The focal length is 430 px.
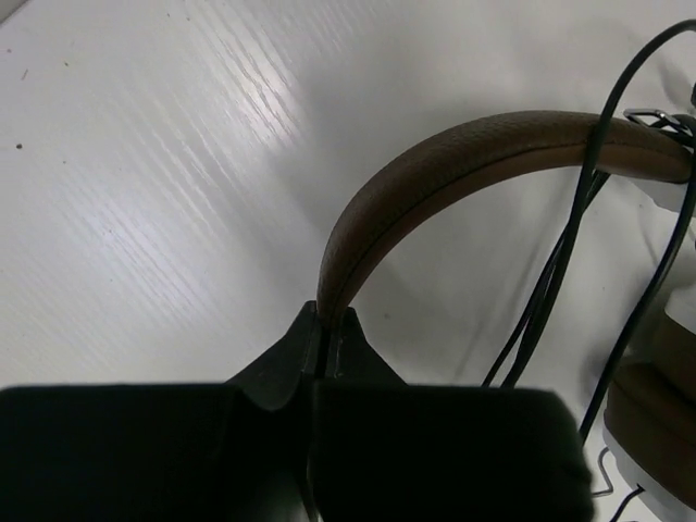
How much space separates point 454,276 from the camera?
7.11 inches

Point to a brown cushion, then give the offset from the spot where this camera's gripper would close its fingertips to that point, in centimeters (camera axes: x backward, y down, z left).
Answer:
(658, 434), offset (-0.2, 4.4, -11.7)

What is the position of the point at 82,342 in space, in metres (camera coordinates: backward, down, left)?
(-0.182, 0.033, 0.115)

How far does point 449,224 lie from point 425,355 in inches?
2.39

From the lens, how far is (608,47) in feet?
0.502

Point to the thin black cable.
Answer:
(539,294)

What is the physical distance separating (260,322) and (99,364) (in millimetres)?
75

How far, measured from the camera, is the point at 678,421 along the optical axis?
0.148 m

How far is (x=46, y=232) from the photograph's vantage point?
16.6cm

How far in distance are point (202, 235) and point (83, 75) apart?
6.8 cm

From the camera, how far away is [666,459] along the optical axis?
0.482 ft

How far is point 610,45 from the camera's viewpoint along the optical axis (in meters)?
0.153

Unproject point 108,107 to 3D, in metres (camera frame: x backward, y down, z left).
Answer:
(-0.151, -0.057, 0.086)

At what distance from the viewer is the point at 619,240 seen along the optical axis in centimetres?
17.9

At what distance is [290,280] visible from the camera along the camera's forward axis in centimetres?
17.7

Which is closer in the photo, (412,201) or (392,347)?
(412,201)

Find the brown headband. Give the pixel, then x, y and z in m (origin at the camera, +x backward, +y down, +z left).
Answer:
[435, 174], at (-0.104, -0.022, -0.021)

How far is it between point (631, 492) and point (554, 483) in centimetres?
26.3

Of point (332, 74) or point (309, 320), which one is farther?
point (332, 74)

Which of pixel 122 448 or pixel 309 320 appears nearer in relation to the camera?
pixel 122 448
